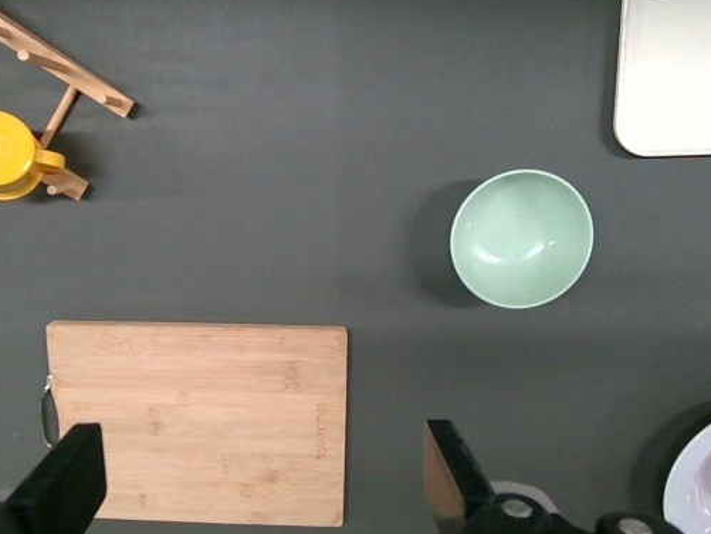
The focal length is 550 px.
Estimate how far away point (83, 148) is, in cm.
57.9
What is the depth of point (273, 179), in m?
0.576
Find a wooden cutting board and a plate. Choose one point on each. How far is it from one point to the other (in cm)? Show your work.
Wooden cutting board: pixel (222, 416), depth ≈ 61.3 cm
Plate: pixel (701, 504), depth ≈ 59.8 cm
Gap in the image plane ≈ 53.5 cm
Depth gap = 61.3 − 59.8 = 1.5 cm
Straight-line distance = √(gap in the image plane² + depth gap²) = √(53.5² + 1.5²) = 53.5 cm
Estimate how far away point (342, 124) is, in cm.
56.3
